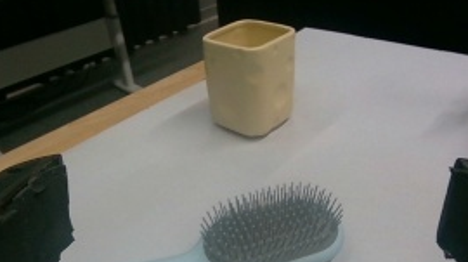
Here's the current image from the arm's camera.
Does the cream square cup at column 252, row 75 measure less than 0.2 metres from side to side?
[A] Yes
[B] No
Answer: A
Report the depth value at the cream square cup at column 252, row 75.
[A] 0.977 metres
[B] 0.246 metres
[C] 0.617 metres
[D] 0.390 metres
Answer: D
